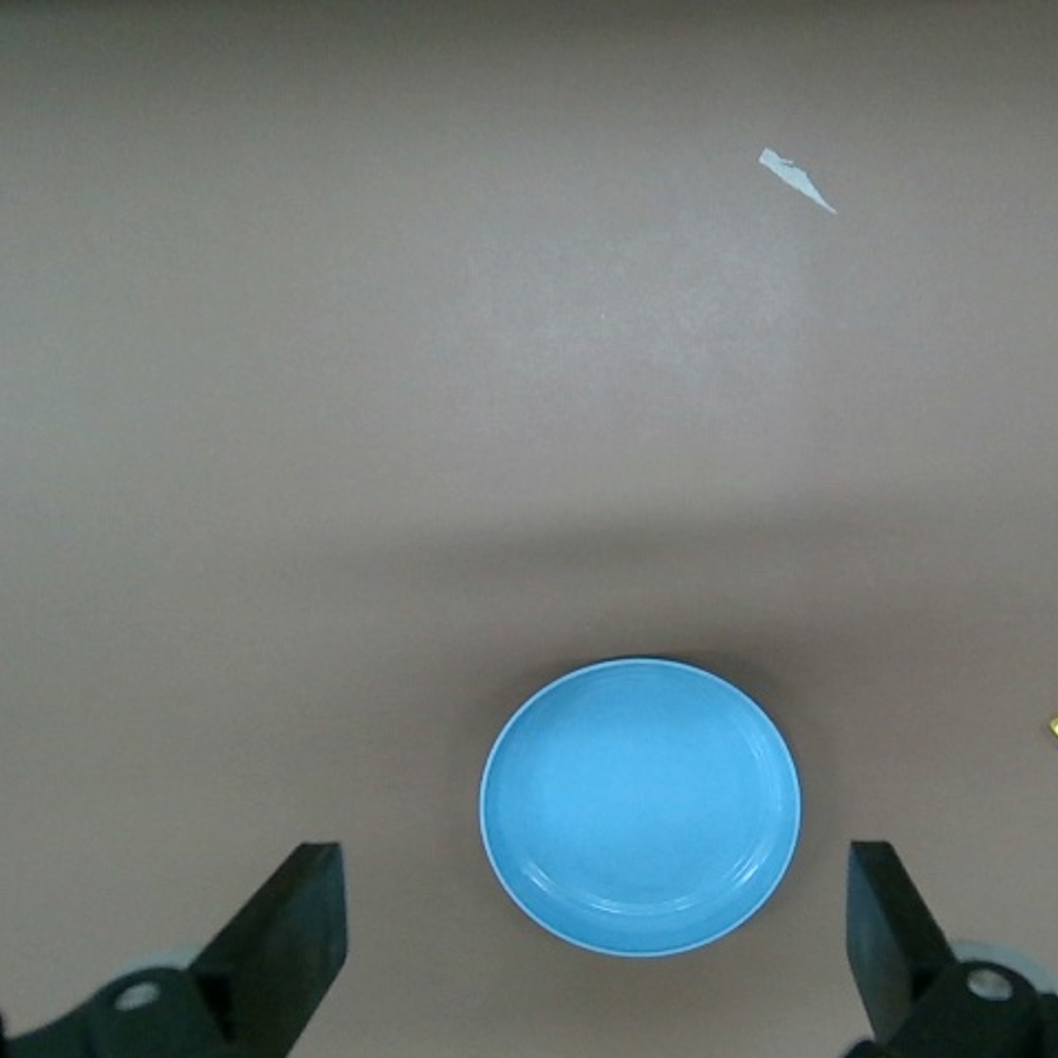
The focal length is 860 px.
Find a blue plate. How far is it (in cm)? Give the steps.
Pixel: (638, 794)
Opposite edges: (481, 807), (799, 807)
Size in the image = 799 - 481 = 318 px
Physical size ≈ 19.7 cm
Distance = focal length × physical size / size in the image = 860 × 19.7 / 318 = 53.3 cm
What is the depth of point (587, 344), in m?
0.51
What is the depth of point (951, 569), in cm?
52.9
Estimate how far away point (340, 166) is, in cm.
49.2
